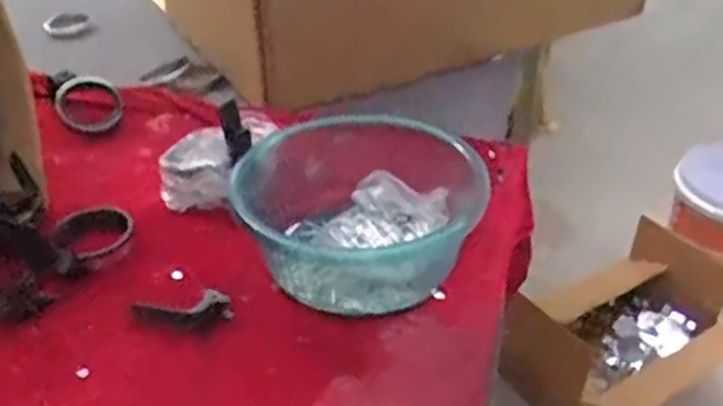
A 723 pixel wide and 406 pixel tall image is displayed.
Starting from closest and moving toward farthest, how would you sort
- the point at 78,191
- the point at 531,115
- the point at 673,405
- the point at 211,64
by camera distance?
the point at 78,191, the point at 211,64, the point at 673,405, the point at 531,115

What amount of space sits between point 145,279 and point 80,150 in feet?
0.730

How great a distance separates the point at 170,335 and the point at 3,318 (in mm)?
135

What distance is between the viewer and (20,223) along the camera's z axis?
0.645m

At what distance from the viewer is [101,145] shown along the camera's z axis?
0.811 m

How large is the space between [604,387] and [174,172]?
774mm

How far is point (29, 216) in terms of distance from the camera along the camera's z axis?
0.653 m

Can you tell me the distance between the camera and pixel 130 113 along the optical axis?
83.9cm

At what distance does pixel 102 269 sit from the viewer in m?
0.661

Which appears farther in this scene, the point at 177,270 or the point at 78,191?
the point at 78,191

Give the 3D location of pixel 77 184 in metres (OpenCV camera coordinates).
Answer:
(-0.286, -0.018, 0.763)

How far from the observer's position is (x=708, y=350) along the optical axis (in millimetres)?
1208

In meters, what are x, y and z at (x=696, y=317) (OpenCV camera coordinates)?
(0.522, 0.179, 1.183)

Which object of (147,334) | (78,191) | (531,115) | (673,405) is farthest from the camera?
(531,115)

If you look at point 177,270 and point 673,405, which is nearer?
point 177,270

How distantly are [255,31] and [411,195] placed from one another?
0.283m

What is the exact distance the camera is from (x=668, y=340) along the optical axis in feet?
3.892

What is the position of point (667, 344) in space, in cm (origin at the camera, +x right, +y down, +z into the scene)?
(47.9, 22.1, 118.7)

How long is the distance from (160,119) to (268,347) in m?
0.355

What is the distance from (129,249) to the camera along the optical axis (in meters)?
0.681

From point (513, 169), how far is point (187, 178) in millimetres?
312

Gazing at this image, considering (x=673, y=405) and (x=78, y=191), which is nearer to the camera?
(x=78, y=191)

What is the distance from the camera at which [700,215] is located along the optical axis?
116.2 cm
